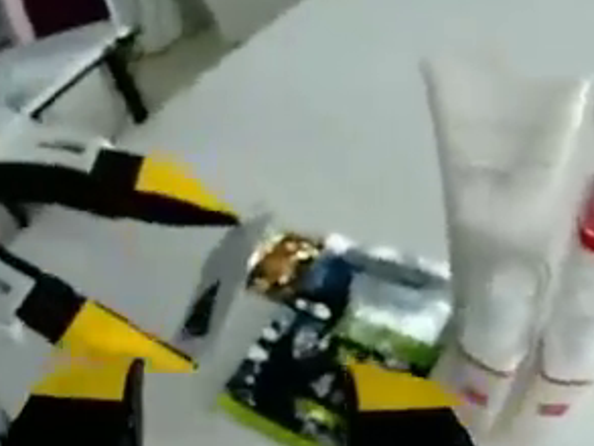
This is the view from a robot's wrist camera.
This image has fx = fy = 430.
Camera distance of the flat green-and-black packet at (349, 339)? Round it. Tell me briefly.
Approximately 27 centimetres.
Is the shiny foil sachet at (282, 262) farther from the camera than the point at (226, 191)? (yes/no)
No.
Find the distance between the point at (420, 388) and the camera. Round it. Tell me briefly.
Approximately 9 centimetres.
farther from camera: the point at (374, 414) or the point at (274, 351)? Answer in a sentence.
It's the point at (274, 351).
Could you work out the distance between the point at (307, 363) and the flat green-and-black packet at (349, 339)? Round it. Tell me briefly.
Estimated: 3 centimetres.
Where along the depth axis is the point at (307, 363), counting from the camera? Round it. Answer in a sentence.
It's about 27 centimetres away.
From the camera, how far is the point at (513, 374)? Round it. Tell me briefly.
Around 16 centimetres.
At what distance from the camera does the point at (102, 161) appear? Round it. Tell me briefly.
Estimated at 18 centimetres.
